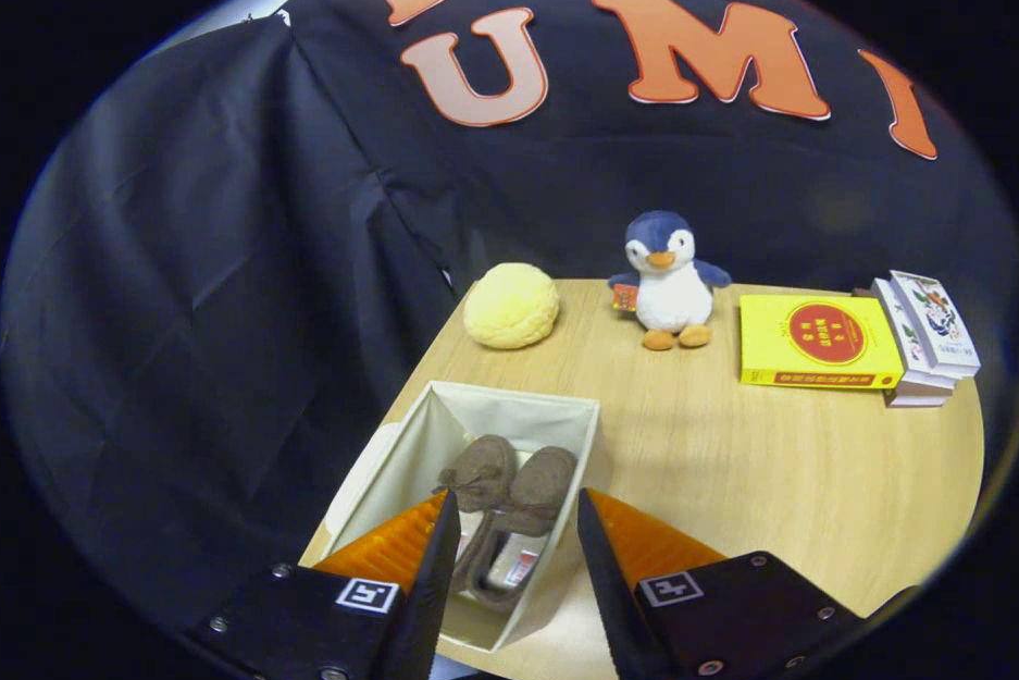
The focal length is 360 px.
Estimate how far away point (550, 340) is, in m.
0.633
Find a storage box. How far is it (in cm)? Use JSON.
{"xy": [419, 441], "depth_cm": 37.3}
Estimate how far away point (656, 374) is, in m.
0.510
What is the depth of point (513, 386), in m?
0.573
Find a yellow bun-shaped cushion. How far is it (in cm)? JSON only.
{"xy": [511, 306], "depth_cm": 56.0}
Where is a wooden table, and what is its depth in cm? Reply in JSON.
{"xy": [767, 479], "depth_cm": 33.6}
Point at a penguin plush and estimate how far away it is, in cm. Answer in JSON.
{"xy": [669, 283], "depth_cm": 48.3}
